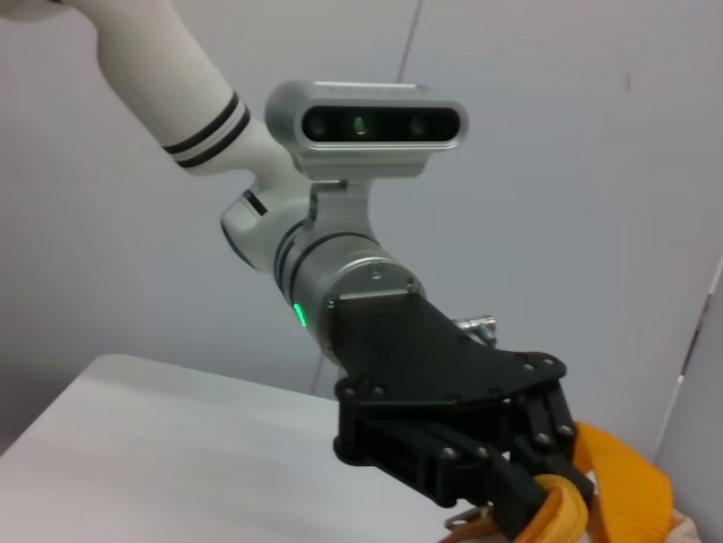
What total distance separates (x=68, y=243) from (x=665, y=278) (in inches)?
26.07

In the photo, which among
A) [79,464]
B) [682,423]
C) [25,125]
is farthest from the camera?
[682,423]

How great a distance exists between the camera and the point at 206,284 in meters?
0.737

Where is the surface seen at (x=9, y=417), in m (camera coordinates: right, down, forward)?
(-0.382, 0.154, 0.734)

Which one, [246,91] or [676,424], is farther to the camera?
[676,424]

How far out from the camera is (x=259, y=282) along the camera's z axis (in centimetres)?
74.6

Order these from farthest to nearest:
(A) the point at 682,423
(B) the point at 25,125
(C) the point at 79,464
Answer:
(A) the point at 682,423
(B) the point at 25,125
(C) the point at 79,464

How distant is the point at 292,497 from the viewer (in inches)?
21.64

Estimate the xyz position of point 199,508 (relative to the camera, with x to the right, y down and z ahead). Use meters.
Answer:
(-0.125, 0.173, 0.508)

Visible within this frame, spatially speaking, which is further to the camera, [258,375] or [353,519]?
[258,375]

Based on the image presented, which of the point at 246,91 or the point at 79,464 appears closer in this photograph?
the point at 79,464

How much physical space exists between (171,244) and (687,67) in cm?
59.1

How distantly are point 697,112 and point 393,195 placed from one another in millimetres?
352

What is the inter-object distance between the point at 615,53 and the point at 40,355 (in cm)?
69.1

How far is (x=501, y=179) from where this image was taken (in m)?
0.754

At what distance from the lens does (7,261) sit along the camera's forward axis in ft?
2.302

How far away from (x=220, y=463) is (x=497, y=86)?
47.0 cm

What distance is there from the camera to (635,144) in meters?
0.766

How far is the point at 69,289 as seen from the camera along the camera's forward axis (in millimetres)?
717

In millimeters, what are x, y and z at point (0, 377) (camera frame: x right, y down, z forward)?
(-387, 109, 726)

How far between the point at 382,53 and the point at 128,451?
45.2cm

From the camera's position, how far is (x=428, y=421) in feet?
0.834

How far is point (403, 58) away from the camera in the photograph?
713 millimetres
